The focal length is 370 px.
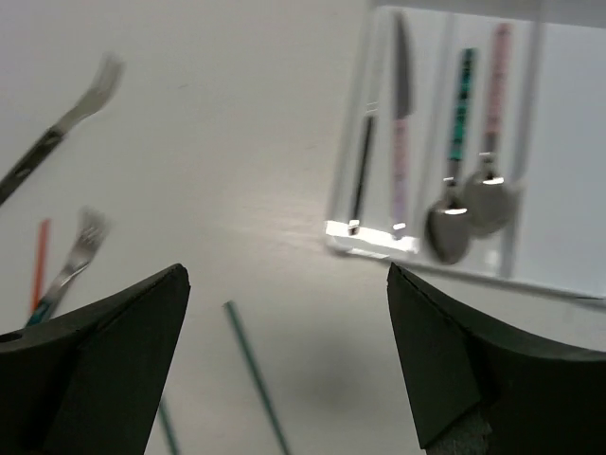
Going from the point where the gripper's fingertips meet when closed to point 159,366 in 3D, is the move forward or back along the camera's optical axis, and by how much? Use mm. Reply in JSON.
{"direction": "back", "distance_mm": 29}

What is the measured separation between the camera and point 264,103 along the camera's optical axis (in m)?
0.38

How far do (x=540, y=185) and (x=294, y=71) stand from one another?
0.26 metres

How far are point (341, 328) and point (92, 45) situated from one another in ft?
1.33

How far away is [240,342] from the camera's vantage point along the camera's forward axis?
34.8cm

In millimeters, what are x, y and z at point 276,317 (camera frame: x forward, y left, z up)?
(348, 26, -79)

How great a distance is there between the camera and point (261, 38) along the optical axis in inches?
15.30

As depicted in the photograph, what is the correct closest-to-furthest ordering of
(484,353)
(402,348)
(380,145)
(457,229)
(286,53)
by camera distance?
(484,353) < (402,348) < (457,229) < (380,145) < (286,53)

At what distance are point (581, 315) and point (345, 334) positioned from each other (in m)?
0.21

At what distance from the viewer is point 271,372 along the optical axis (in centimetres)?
34.2

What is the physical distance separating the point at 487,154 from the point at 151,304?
1.098ft

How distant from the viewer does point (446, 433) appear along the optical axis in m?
0.09

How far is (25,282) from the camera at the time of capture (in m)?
0.38

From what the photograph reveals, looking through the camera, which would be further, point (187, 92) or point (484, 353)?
point (187, 92)

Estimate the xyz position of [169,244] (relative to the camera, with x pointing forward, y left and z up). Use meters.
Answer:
(0.368, 0.133, -0.011)

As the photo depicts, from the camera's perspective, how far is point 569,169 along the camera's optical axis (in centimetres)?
33.6

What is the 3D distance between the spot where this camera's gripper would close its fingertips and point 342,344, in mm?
212

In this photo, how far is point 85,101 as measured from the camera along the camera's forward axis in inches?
15.67

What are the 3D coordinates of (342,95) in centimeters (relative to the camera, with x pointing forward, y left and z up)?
(37.1, -3.9, 13.8)

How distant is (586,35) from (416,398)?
1.356 ft

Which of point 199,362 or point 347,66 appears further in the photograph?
point 347,66

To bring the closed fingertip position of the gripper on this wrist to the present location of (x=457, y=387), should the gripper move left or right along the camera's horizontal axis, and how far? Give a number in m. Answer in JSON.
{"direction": "right", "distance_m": 0.042}

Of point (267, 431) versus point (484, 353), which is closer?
point (484, 353)

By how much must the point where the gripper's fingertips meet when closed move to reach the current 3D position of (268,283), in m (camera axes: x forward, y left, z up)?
(0.204, 0.027, -0.032)

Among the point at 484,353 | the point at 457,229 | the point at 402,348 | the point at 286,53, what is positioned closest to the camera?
the point at 484,353

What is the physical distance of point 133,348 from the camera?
101 mm

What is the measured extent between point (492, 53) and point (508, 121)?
7.2cm
